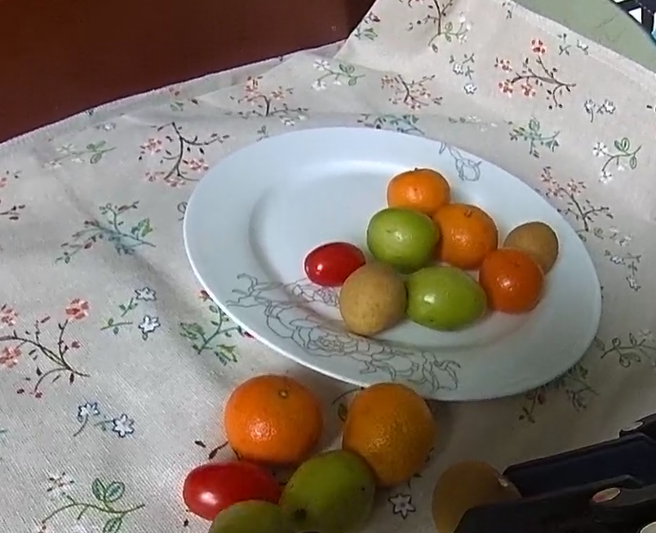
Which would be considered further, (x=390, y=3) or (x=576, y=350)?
(x=390, y=3)

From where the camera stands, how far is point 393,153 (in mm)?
362

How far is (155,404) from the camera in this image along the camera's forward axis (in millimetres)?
216

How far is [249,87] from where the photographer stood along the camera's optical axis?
430mm

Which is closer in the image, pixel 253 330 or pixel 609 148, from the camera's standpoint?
pixel 253 330

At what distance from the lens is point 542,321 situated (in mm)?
269

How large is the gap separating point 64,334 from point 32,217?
0.09m

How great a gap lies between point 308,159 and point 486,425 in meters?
0.18

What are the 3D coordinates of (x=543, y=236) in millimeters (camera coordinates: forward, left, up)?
(287, -105, 18)

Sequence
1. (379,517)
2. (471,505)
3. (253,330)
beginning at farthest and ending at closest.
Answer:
1. (253,330)
2. (379,517)
3. (471,505)

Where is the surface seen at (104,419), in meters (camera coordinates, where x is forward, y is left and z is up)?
(0.208, 0.082, -0.054)

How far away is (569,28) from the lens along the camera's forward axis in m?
0.40

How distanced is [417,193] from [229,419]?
0.514 feet

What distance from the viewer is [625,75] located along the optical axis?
1.214 ft

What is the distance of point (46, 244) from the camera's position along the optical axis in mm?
277

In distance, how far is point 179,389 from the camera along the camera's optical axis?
22.1 centimetres

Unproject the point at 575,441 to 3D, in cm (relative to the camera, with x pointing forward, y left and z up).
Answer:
(22.8, -10.3, -6.6)

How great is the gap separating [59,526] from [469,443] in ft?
0.50

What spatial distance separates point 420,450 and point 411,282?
3.13 inches

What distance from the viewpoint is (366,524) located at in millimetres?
189

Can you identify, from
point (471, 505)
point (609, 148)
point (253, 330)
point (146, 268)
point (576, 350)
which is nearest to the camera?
point (471, 505)

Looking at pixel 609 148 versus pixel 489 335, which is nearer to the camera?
pixel 489 335

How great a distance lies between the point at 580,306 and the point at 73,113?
1.023 feet
